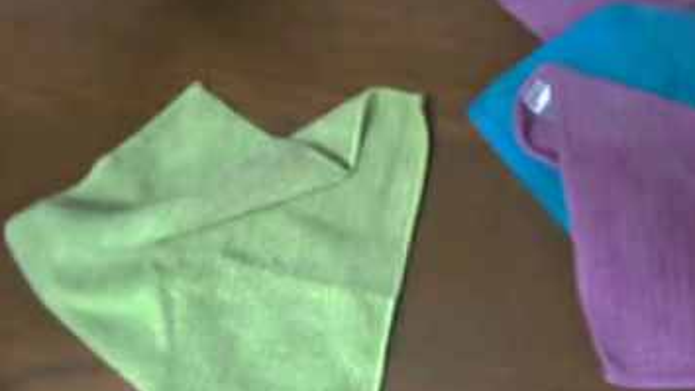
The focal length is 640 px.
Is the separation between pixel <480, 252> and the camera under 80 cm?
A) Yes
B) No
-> A
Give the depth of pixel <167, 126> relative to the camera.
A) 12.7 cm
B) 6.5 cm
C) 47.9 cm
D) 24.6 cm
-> C
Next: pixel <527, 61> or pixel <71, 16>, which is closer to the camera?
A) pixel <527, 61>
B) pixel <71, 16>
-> A
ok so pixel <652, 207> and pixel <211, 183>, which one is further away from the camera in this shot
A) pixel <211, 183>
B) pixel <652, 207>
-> A
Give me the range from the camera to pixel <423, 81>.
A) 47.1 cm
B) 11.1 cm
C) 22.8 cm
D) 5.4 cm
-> A
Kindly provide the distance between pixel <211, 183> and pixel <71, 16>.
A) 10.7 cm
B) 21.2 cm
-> B
